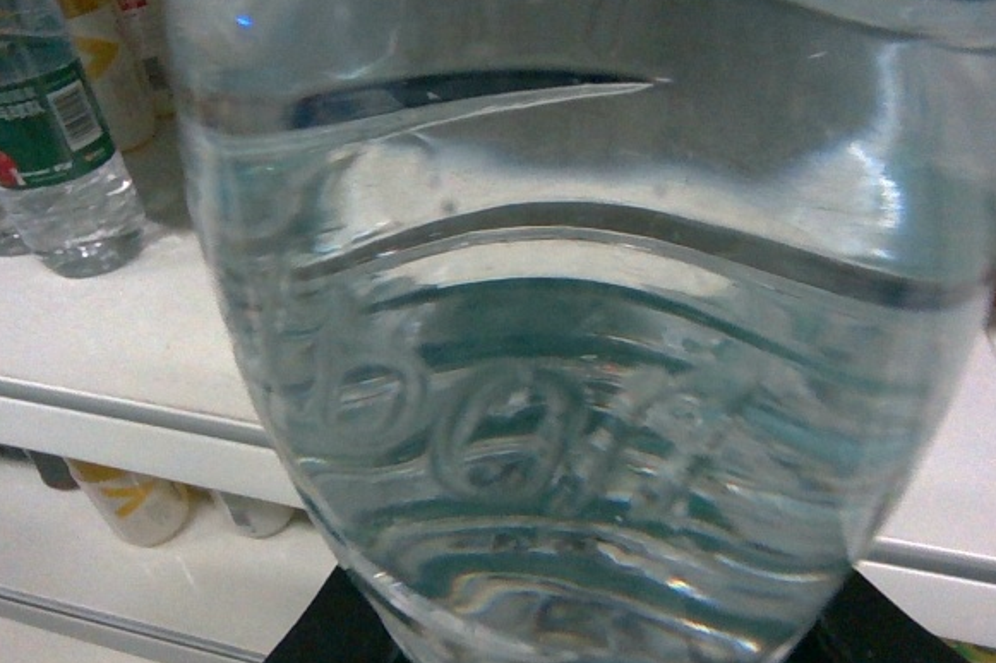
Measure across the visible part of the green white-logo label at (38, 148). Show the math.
Real span ≈ 5.0 cm
Endpoints: (22, 82), (47, 185)
Span in the image = √((47 - 22)² + (185 - 82)²) = 106 px
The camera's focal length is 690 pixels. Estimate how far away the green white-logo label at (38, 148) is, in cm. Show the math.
Depth = focal length · real span / span in the image = 690 · 5.0 / 106 = 32.5 cm
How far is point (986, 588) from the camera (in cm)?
23.8
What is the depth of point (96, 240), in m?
0.374
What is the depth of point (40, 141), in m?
0.333
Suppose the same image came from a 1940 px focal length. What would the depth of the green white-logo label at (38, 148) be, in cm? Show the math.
Depth = focal length · real span / span in the image = 1940 · 5.0 / 106 = 91.5 cm
